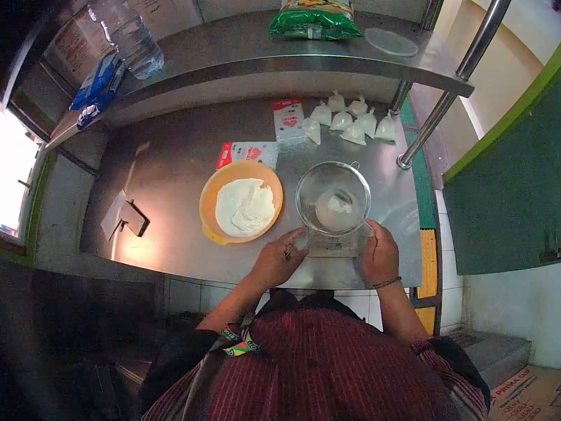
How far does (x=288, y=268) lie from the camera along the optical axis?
448 millimetres

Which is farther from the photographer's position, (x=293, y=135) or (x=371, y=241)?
(x=293, y=135)

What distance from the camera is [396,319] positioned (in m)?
0.351

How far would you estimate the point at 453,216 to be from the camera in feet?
3.868

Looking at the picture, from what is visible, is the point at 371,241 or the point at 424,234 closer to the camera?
the point at 371,241

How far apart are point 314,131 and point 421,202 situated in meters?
1.131

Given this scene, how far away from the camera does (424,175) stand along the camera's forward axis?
4.498 feet

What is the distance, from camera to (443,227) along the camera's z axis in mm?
1226

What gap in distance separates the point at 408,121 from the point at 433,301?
1490 mm

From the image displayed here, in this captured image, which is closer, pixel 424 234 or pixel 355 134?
pixel 355 134

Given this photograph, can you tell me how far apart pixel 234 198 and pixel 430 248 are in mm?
1323

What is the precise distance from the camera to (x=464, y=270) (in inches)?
41.63

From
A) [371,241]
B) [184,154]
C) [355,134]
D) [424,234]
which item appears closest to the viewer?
[371,241]

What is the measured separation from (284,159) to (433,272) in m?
1.267

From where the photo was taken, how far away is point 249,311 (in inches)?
14.03

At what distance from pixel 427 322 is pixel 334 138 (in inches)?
53.29

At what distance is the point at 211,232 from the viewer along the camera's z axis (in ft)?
1.734

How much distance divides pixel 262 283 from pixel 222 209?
0.924ft

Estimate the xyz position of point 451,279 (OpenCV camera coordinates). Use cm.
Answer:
(117.7, 48.3, 109.8)

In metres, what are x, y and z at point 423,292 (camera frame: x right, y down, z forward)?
(0.940, 0.546, 1.128)

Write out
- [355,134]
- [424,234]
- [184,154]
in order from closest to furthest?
[355,134] → [184,154] → [424,234]

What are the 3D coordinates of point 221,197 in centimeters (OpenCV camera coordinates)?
(-17.2, -3.9, 61.1)

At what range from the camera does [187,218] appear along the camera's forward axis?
0.707 metres
